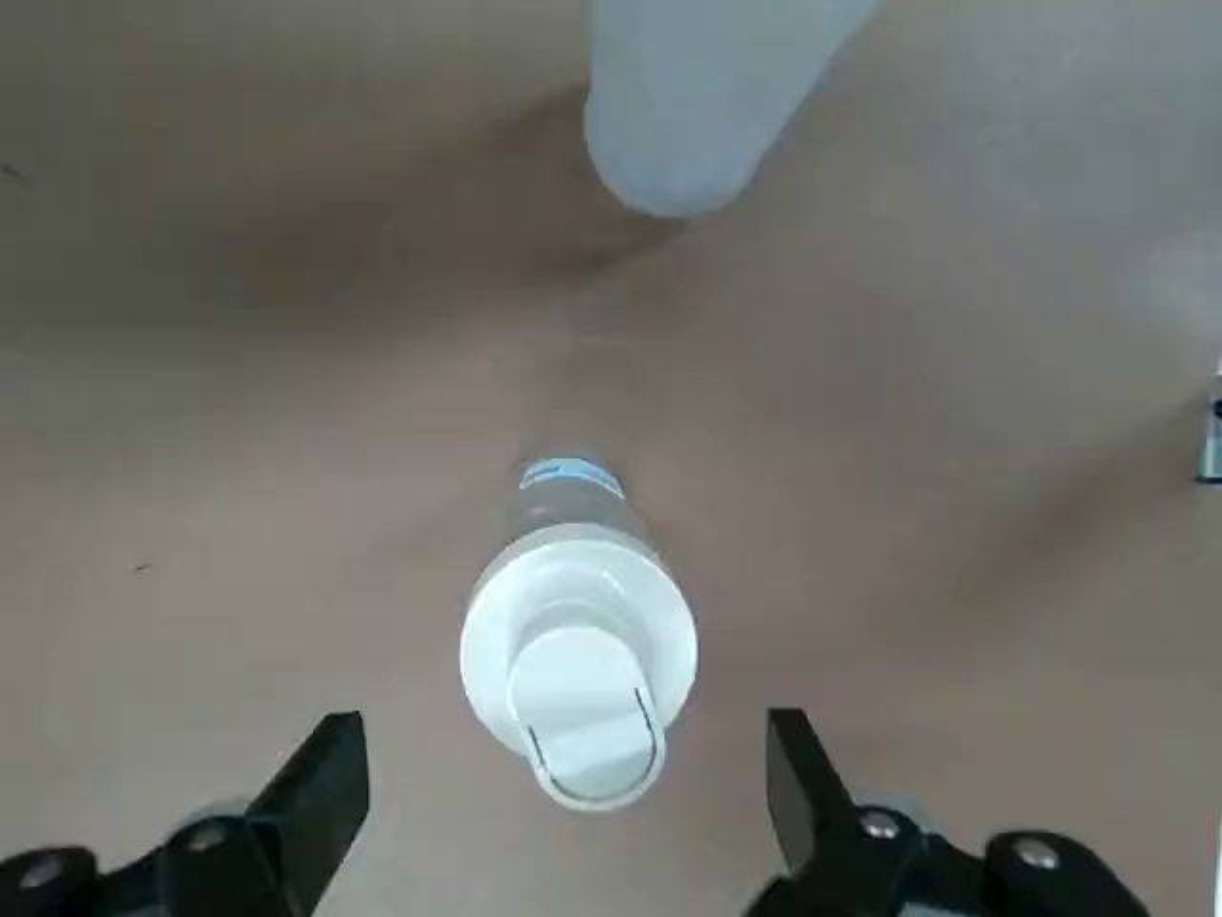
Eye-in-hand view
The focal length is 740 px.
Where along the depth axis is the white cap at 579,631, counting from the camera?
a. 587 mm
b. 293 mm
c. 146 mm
c
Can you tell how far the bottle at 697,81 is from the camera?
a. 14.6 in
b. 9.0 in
b
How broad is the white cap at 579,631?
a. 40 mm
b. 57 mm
b
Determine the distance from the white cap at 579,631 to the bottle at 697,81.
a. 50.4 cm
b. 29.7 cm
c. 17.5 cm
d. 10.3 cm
c
